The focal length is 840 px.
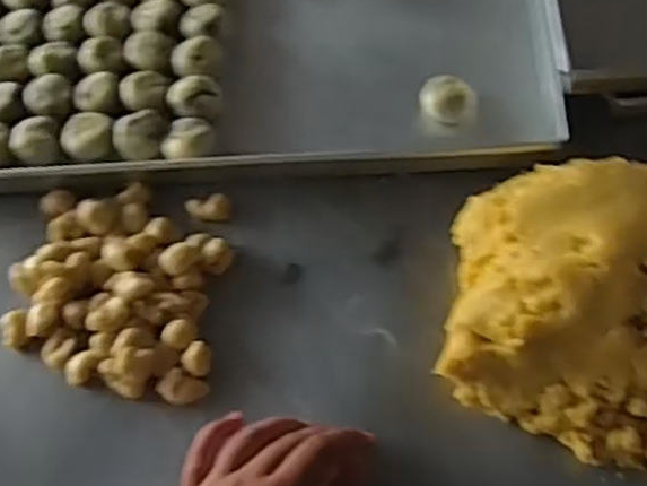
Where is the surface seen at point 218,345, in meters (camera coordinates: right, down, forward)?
(-0.070, 0.069, 0.583)

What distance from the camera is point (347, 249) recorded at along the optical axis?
60.9 cm

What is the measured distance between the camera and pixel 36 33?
0.72 m

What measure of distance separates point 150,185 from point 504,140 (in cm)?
27.0

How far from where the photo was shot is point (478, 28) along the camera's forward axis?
0.69 meters

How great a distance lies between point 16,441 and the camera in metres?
0.57

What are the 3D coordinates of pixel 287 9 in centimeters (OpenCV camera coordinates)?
(-3.0, -20.1, 71.6)

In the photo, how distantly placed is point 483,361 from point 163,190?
0.28 metres

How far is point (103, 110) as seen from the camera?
2.207 ft

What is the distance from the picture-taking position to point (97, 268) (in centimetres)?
60.9

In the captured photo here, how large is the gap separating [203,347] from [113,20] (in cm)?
31.1

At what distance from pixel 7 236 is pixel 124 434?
0.19m

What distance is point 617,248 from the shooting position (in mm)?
471

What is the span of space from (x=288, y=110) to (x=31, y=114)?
0.673 feet

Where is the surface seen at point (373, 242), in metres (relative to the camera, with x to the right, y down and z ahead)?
(0.038, -0.001, 0.609)

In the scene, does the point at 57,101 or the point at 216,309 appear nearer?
the point at 216,309

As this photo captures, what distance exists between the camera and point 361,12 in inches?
28.12

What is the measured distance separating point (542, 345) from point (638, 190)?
114 mm

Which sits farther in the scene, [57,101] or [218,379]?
[57,101]

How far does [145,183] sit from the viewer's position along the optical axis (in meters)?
0.64
